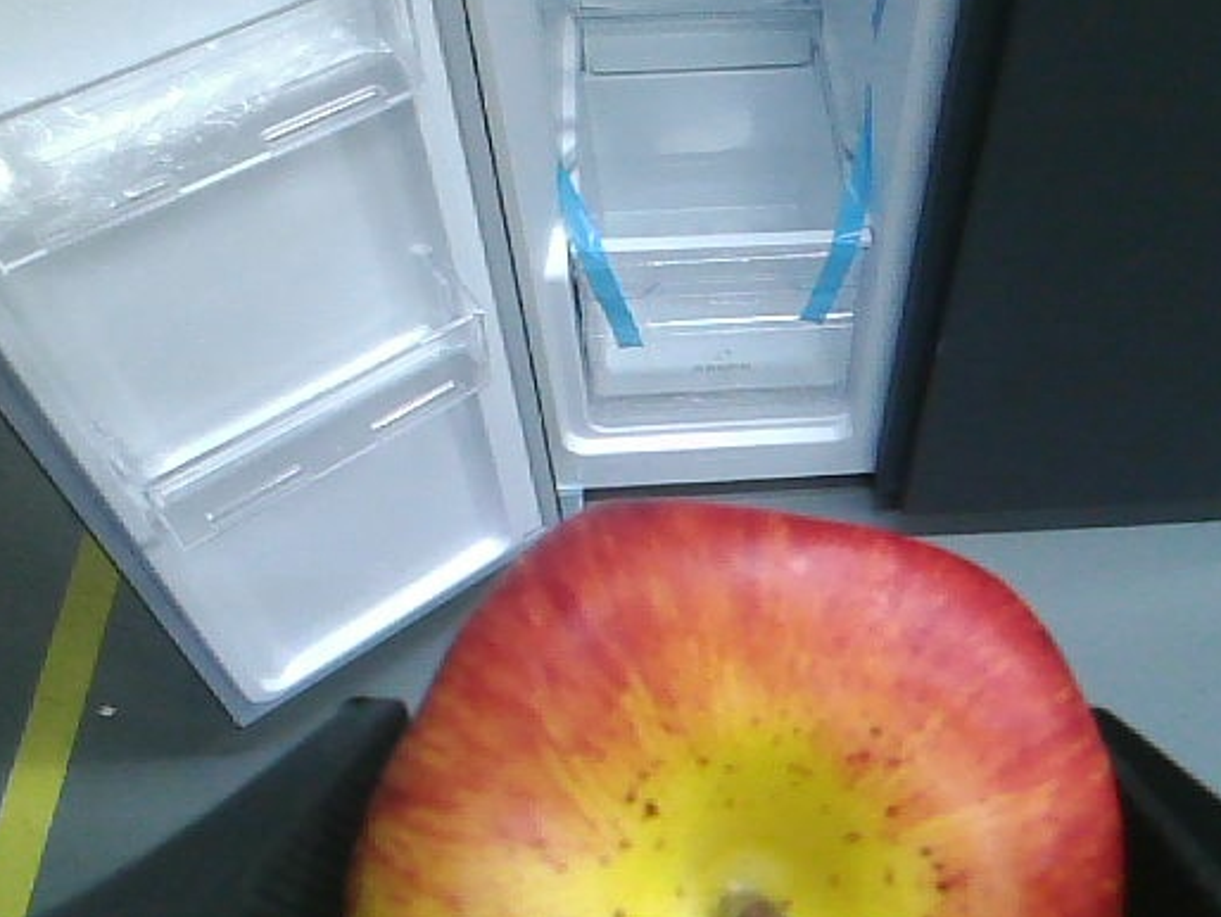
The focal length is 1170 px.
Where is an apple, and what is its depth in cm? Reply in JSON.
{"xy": [737, 808], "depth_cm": 8.9}
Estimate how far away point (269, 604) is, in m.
1.054
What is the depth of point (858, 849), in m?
0.096
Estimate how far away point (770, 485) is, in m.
1.391
